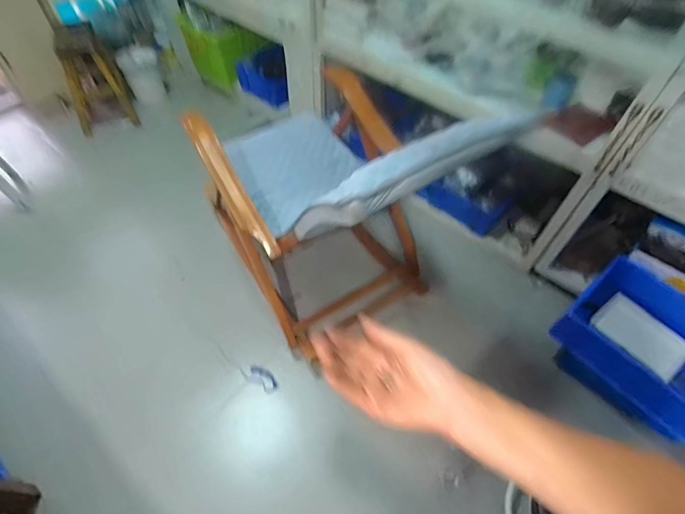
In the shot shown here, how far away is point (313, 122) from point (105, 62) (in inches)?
48.32

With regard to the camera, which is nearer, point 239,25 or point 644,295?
point 644,295

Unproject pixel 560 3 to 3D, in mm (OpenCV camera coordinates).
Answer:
(661, -767, 1198)

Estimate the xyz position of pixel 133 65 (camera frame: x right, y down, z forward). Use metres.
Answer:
(-1.088, -0.997, 2.061)

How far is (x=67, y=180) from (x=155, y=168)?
1.298 feet

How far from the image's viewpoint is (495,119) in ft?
4.72

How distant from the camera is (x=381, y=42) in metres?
1.47

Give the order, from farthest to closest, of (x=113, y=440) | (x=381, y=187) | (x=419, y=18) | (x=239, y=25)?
(x=239, y=25), (x=419, y=18), (x=113, y=440), (x=381, y=187)

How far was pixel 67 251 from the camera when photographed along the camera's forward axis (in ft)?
5.68

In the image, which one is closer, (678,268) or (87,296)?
(678,268)

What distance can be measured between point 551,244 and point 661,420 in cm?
61.7

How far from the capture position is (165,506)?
1.14 meters

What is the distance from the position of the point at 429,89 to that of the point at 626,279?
93.8 cm

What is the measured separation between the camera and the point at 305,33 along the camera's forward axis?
5.234ft

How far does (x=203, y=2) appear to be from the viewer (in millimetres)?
1872

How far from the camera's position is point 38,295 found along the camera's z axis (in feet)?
5.25

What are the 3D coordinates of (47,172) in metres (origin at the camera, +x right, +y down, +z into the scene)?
(-1.454, -0.414, 1.949)

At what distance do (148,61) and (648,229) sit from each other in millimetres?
2414

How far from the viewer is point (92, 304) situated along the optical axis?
158.6 centimetres

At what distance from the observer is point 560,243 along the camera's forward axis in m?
1.43

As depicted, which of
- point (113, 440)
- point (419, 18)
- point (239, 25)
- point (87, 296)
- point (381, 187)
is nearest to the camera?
point (381, 187)

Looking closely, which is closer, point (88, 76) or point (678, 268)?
point (678, 268)

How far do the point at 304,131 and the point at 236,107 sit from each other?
920 millimetres
